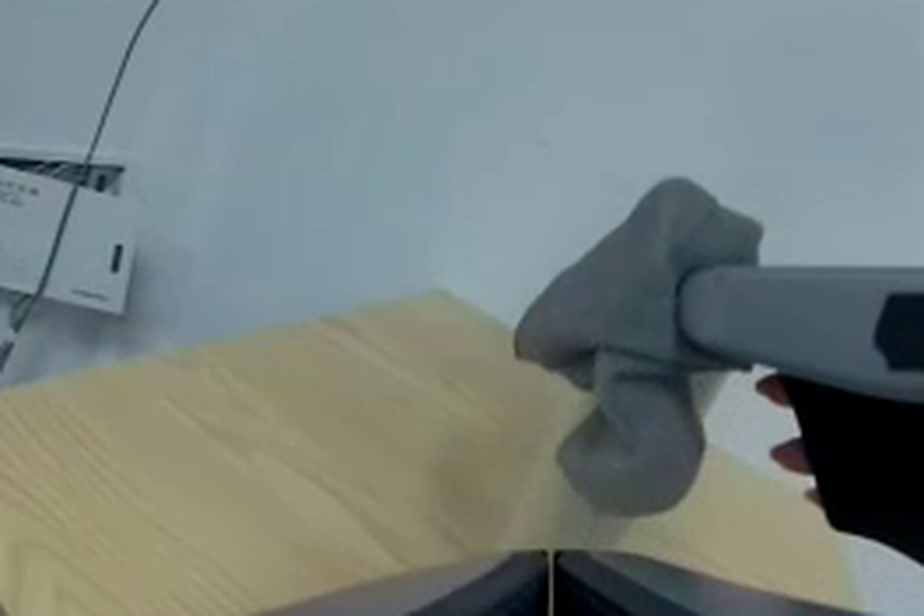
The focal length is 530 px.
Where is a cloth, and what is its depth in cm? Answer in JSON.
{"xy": [638, 327], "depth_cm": 15.9}
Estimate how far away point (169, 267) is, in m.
0.87
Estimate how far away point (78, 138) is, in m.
0.67
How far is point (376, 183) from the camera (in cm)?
75.0
